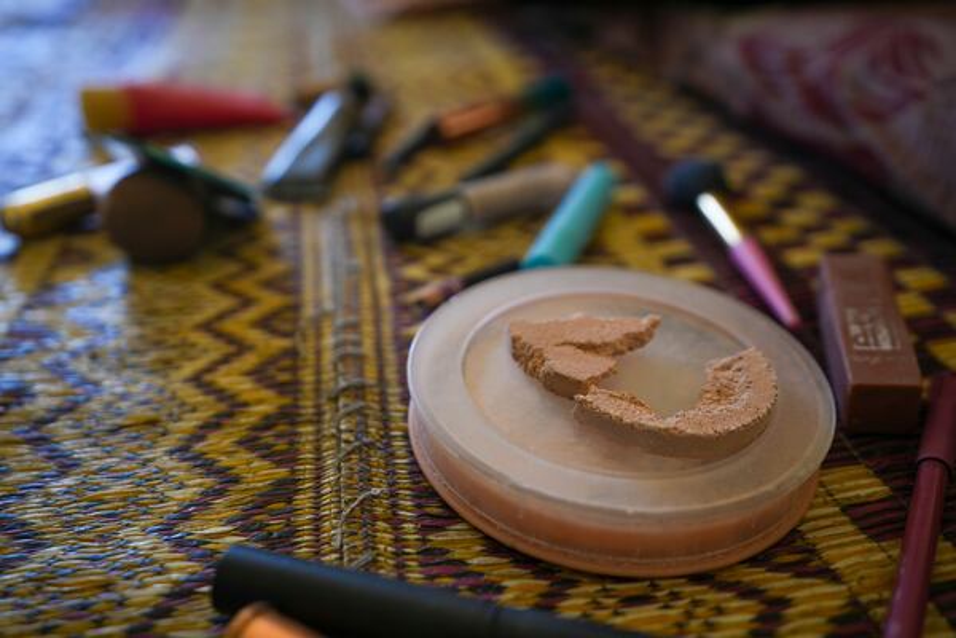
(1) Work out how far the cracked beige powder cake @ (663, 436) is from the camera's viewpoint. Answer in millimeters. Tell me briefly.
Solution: Depth: 251 millimeters.
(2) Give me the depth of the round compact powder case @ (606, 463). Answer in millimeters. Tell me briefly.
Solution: Estimated at 252 millimeters.
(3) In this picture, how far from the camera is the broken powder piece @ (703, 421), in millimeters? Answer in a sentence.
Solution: It's roughly 253 millimeters from the lens.
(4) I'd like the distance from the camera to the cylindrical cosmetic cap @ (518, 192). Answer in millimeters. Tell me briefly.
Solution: About 363 millimeters from the camera.
